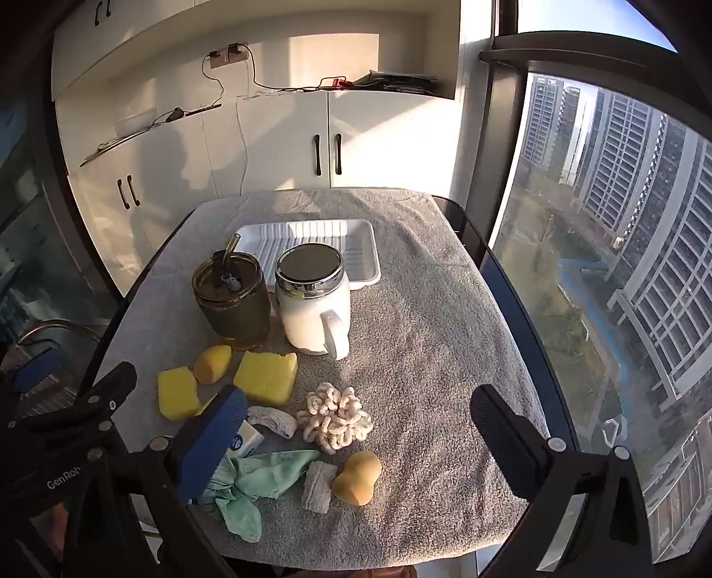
- Please work out how wide the white mug near x=312, y=291 is.
- Around 81 millimetres across.
- What's the physical length of the white mug near x=312, y=291?
- Roughly 136 millimetres.
- From the camera, how far is the white mug near x=312, y=291?
- Roughly 274 millimetres from the viewpoint.
- how far away is the white tray near x=265, y=241 from the camera in this shot
- About 522 millimetres.
